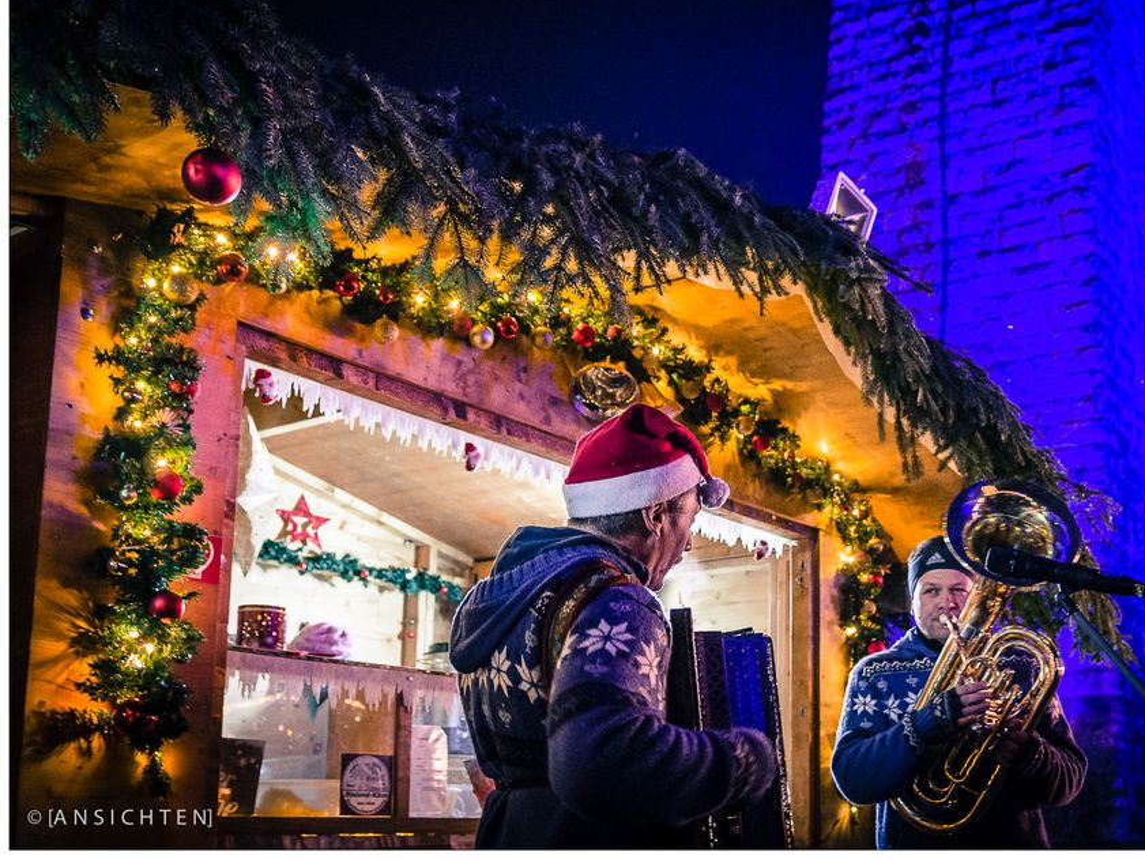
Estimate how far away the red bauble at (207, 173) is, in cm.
386.1
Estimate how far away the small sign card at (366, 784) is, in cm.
654.7
